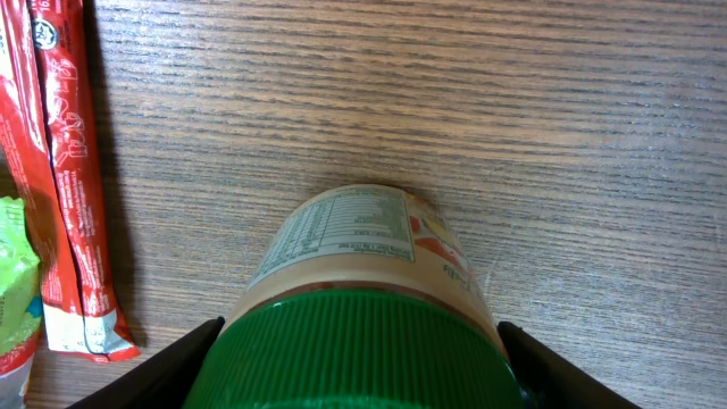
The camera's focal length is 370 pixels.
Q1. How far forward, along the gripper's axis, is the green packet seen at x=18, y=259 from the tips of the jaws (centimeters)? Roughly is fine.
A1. 3

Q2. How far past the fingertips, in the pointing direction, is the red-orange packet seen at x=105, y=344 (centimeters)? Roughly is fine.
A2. 3

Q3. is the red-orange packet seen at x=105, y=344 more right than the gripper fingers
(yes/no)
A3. no

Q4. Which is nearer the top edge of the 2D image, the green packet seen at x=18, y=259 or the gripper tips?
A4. the green packet seen at x=18, y=259

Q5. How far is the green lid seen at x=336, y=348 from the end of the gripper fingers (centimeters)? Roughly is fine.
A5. 5

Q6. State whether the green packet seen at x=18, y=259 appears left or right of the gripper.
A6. left

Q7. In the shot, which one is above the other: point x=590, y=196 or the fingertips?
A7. point x=590, y=196

